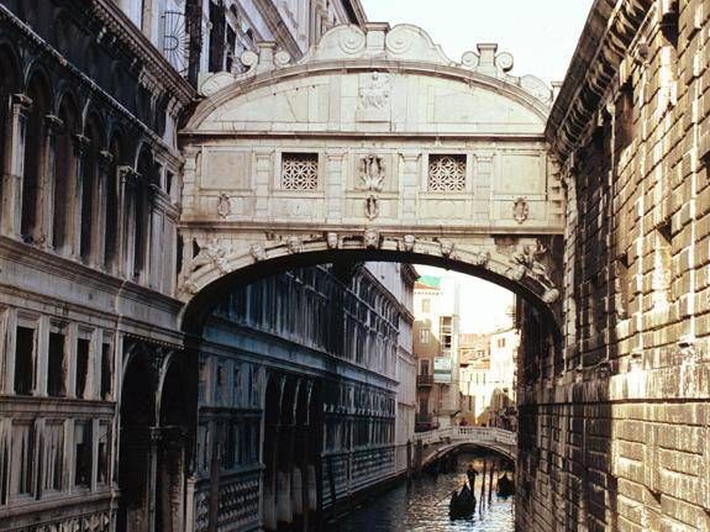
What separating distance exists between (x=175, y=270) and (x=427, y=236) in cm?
394

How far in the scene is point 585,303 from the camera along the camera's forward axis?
1968cm

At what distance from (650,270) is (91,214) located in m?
7.92

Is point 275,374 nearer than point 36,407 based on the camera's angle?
No

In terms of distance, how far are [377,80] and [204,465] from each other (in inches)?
300

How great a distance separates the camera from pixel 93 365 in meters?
18.7

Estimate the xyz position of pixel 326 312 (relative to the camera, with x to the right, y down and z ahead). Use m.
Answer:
(-0.77, 1.26, 39.03)

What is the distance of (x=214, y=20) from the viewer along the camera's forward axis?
25856 mm

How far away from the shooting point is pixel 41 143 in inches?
669

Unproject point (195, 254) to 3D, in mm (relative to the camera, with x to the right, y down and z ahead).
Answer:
(-2486, -173, 22592)

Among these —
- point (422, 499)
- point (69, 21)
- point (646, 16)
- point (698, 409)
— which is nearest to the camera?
point (698, 409)

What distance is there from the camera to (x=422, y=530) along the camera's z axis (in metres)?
40.9

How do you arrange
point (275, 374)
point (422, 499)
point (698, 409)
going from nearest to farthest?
1. point (698, 409)
2. point (275, 374)
3. point (422, 499)

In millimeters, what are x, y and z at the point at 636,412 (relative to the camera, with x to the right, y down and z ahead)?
(2815, 1469, 14506)

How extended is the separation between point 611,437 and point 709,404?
5304 millimetres

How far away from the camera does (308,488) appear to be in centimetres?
3450

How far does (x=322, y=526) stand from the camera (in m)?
34.5

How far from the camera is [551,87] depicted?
72.4 ft

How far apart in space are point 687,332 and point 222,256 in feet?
36.3

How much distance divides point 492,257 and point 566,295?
1.30m

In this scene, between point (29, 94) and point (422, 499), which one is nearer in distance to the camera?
point (29, 94)

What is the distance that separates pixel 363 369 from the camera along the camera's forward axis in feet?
159

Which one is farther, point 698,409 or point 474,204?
point 474,204
